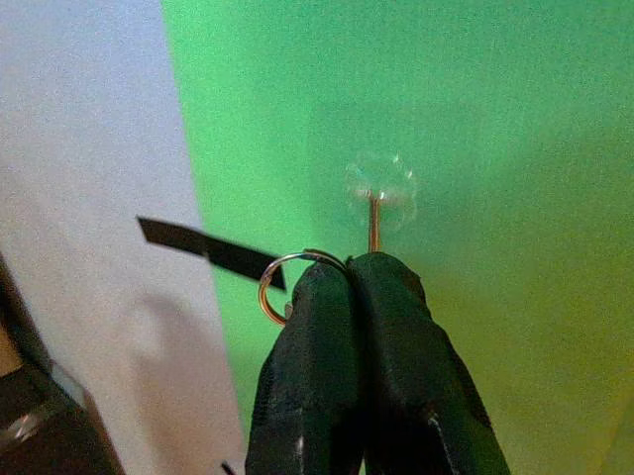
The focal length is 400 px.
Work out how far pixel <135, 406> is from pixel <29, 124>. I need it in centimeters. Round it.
Around 26 centimeters.

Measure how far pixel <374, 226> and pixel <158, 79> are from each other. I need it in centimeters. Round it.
Around 11 centimeters.

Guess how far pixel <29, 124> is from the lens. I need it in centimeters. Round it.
Around 28 centimeters.

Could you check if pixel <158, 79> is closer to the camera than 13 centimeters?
Nope.

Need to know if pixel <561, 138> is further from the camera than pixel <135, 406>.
Nope.

